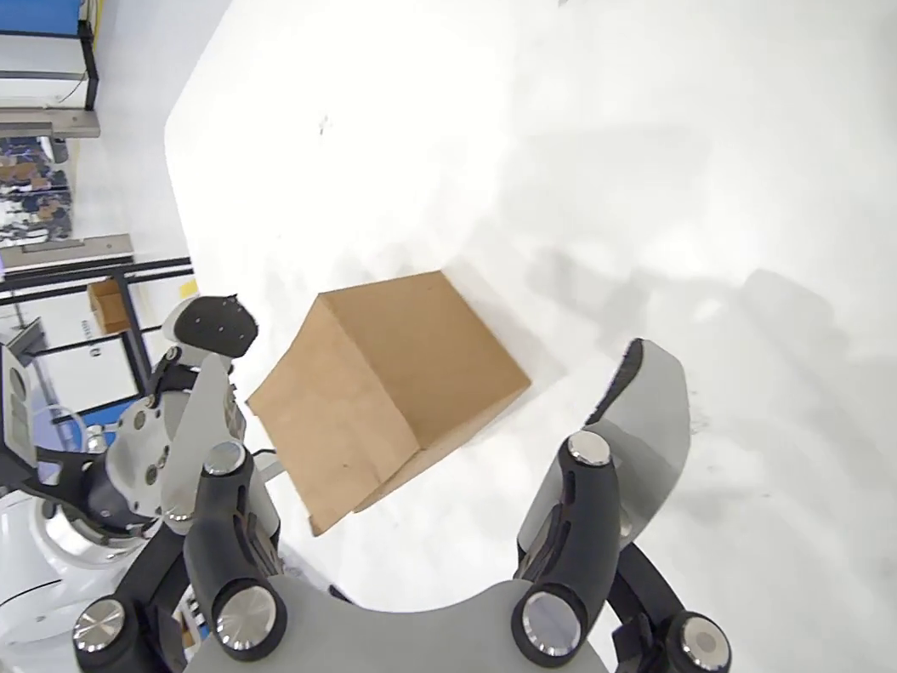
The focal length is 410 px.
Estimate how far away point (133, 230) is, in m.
3.393
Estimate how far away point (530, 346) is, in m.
0.200
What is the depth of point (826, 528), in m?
0.126
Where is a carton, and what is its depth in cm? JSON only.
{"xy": [388, 390], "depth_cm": 15.9}
